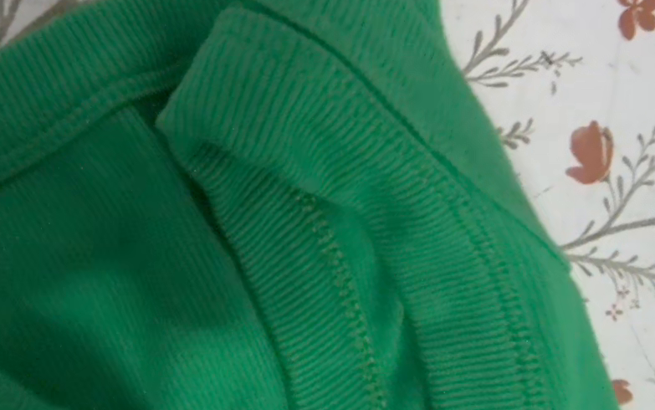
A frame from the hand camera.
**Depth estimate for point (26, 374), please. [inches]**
4.2

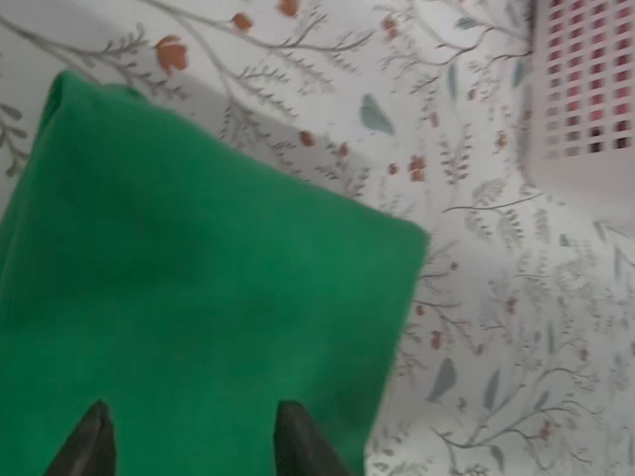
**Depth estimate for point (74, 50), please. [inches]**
5.1

